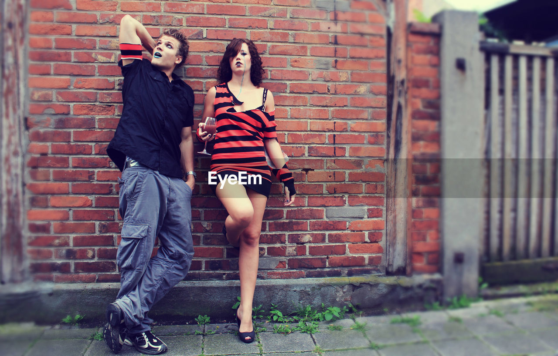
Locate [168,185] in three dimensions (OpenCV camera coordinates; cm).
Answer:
(-72, 5, 211)

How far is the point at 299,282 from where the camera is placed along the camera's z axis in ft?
8.43

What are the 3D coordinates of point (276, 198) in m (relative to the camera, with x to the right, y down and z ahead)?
(-0.02, 0.16, 2.59)

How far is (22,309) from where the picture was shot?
2383 millimetres

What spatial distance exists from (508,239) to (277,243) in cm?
186

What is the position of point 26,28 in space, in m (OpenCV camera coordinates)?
(-1.86, -1.10, 2.38)

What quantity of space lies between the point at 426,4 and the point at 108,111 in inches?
96.3

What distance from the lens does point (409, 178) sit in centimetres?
260

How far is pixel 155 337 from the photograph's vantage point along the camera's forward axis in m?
2.09

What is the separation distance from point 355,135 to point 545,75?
4.53 ft

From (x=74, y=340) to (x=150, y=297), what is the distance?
662 millimetres

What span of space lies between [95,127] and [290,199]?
5.14 feet

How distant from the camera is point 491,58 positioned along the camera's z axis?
245 centimetres

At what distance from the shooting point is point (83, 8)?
2418 millimetres

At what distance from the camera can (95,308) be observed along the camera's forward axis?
243 centimetres

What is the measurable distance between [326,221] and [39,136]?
2282 millimetres

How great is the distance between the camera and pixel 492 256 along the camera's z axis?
261 cm

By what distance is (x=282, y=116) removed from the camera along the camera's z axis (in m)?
2.57
